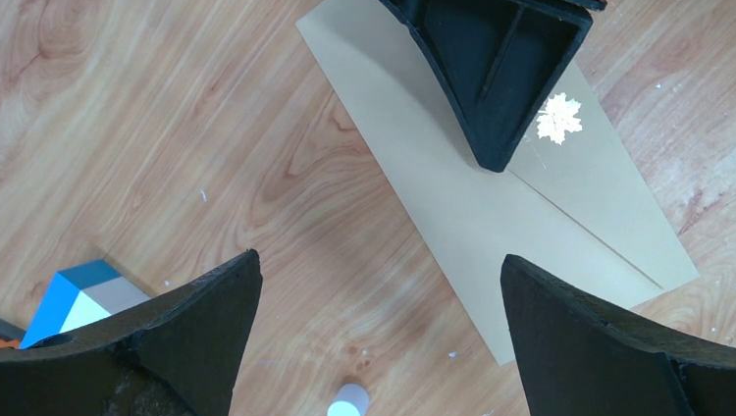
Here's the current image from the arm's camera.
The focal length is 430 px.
Could you figure out which of point column 183, row 253 and point column 89, row 336 is farther away?
a: point column 89, row 336 b: point column 183, row 253
b
Does point column 246, row 206 or point column 7, row 295 sit farther from the camera?
a: point column 246, row 206 b: point column 7, row 295
b
From the camera's point of view, which is nearer: point column 657, row 385 or point column 410, row 315?
a: point column 657, row 385 b: point column 410, row 315
a
